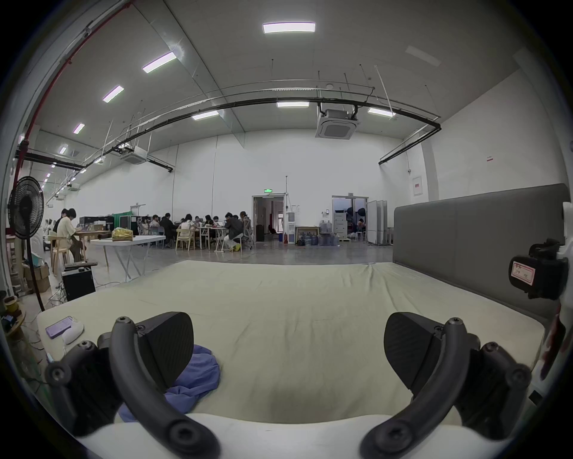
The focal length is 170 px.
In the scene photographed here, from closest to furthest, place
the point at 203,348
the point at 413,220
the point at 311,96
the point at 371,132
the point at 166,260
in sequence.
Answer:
1. the point at 203,348
2. the point at 413,220
3. the point at 166,260
4. the point at 311,96
5. the point at 371,132

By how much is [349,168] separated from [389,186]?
2.182 meters

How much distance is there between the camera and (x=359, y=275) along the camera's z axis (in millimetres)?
1055

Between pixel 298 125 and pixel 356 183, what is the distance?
371.4 cm

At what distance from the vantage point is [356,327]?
483mm

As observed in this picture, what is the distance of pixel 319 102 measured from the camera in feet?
10.429

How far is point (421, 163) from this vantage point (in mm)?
5773

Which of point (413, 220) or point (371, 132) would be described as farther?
point (371, 132)

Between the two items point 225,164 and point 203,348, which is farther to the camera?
point 225,164

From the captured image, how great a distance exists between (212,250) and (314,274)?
4.764 meters

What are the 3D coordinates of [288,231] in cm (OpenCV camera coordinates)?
(8.2, 6.7, 707.1)

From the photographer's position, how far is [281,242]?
753.2 cm

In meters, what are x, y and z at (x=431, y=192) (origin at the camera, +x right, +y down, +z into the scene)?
(6.288, -1.635, 5.543)

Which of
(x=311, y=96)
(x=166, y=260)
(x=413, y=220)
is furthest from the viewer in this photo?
(x=311, y=96)

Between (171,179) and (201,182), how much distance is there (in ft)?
6.548

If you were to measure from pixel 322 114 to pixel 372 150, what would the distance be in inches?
192.77

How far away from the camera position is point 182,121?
5428mm

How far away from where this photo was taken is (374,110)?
190.29 inches

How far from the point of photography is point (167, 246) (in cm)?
512.0

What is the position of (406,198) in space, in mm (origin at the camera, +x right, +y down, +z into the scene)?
(5880, -1552, 6945)

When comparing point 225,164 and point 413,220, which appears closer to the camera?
point 413,220

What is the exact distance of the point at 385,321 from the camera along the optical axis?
486mm

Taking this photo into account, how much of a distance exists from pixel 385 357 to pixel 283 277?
815 mm
